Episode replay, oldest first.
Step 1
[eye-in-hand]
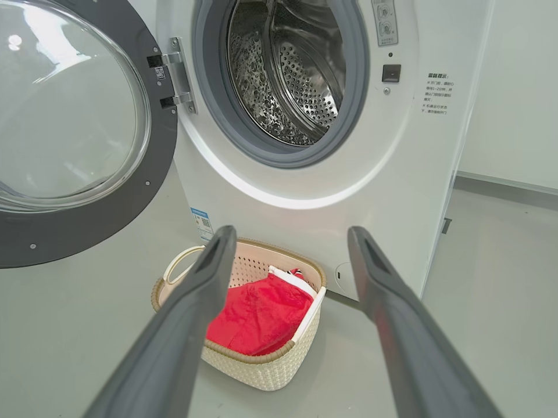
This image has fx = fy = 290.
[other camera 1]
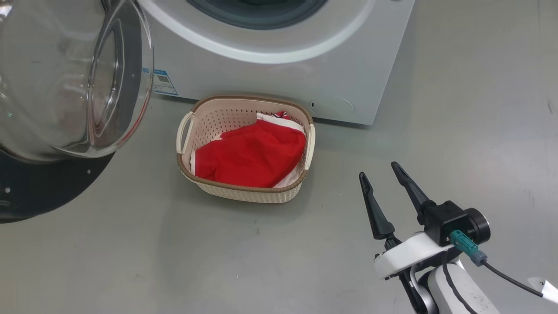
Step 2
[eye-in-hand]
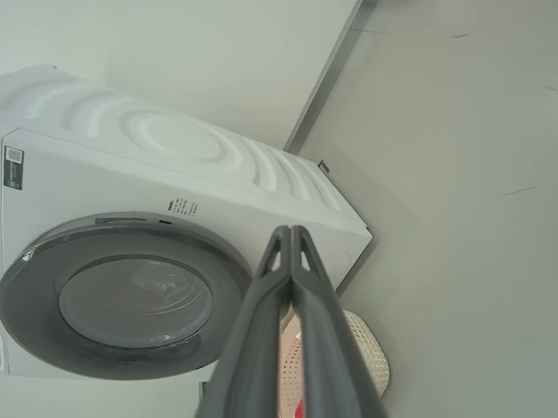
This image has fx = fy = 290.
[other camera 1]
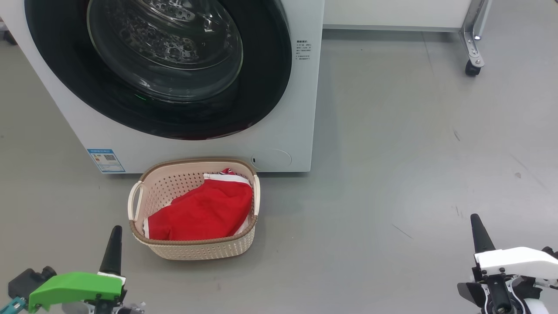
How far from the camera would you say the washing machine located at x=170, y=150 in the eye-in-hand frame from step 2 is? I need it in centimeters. 55.9
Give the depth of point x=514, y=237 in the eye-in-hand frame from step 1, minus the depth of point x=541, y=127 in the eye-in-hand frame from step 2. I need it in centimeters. 31.5
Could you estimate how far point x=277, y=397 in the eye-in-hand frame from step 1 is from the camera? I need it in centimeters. 46.9
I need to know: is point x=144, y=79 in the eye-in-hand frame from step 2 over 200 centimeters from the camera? no
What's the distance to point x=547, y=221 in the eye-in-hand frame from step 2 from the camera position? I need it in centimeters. 40.1
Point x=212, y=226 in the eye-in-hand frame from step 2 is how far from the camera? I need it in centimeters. 51.4
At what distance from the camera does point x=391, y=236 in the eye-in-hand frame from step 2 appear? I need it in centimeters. 66.0
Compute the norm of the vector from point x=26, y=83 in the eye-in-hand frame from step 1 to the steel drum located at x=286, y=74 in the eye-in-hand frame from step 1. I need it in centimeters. 62.4
